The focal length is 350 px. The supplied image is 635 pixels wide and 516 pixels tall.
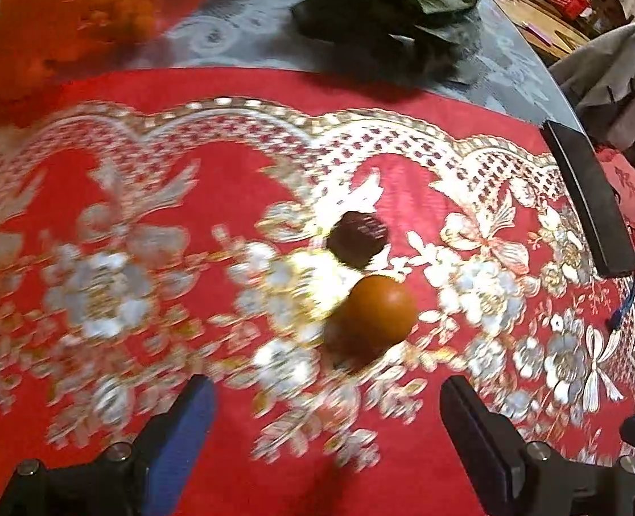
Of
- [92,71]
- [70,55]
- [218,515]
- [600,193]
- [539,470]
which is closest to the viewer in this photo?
[539,470]

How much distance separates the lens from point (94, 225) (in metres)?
0.163

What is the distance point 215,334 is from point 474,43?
0.298 metres

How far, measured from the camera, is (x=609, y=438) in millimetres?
169

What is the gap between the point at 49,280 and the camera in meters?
0.147

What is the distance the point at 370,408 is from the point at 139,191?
168 millimetres

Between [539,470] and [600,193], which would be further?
[600,193]

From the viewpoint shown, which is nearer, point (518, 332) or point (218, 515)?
point (218, 515)

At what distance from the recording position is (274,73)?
230mm

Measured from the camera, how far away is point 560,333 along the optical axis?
19.3cm

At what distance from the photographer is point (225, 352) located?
0.502 ft

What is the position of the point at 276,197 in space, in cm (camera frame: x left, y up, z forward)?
(2.2, 3.3, 18.9)

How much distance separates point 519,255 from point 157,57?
0.315m

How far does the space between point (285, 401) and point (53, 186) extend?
185mm

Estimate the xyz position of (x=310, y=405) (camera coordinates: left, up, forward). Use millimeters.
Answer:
(4, -68, 151)

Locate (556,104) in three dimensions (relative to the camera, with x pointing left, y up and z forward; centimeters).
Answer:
(-28.7, 19.4, 32.3)

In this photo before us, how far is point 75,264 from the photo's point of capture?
0.503ft

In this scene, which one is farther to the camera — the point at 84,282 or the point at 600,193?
the point at 600,193

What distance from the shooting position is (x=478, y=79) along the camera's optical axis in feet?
0.965

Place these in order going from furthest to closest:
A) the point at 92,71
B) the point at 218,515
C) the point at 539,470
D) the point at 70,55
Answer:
the point at 92,71 > the point at 70,55 > the point at 218,515 > the point at 539,470

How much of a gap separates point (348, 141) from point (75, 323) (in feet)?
0.624

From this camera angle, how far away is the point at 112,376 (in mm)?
137

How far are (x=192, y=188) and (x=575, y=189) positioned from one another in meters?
0.307
